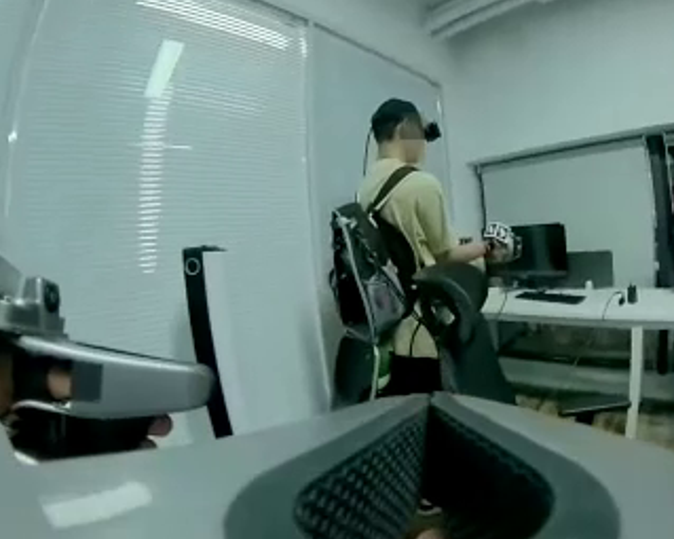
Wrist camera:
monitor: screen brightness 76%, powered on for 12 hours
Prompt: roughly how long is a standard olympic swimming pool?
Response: an olympic swimming pool is 50 metres long.

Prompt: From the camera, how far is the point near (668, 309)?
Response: ~0.98 m

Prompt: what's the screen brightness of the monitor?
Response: the monitor's screen brightness is 76%.

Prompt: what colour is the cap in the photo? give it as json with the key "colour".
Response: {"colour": "black"}

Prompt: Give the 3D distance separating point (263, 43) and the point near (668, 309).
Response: ~2.33 m

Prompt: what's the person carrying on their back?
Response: a backpack

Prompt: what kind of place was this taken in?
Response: it looks like an office-type room with white walls and window blinds.

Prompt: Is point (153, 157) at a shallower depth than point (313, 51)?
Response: yes

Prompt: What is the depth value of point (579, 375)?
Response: ~1.88 m

